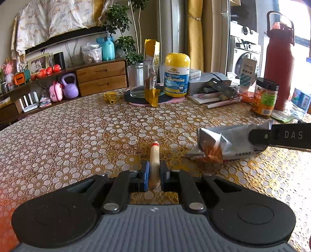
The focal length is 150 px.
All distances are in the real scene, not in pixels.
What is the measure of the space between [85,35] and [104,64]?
505 mm

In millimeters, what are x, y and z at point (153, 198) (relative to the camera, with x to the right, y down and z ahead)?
(0, 71, 137)

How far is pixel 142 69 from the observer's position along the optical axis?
0.326m

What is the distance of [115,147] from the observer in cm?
20.8

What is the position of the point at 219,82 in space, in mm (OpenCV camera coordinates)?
(179, -130, 359)

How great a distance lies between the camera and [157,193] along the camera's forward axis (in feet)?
0.467

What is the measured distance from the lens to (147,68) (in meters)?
0.286

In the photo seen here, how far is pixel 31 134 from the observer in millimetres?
241

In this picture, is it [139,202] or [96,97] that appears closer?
[139,202]

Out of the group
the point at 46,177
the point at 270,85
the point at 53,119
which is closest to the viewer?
the point at 46,177

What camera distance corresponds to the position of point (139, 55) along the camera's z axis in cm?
133.2

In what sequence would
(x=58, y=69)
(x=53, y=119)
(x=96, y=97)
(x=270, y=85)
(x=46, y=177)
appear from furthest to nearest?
1. (x=58, y=69)
2. (x=96, y=97)
3. (x=53, y=119)
4. (x=270, y=85)
5. (x=46, y=177)

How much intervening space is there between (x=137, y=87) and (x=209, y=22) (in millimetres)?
1266

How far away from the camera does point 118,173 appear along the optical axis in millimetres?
167

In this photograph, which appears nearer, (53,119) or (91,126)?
(91,126)

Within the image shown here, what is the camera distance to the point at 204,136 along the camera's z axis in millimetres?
161

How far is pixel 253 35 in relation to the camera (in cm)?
117.4

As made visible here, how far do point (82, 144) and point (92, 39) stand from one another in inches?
63.05

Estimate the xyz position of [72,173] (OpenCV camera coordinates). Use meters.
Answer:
(-0.107, 0.058, 0.163)

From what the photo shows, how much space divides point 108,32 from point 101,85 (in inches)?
22.67

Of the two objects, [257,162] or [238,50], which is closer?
[257,162]

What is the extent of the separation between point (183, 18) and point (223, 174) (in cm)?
151.3

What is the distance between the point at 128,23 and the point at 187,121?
1.433 m
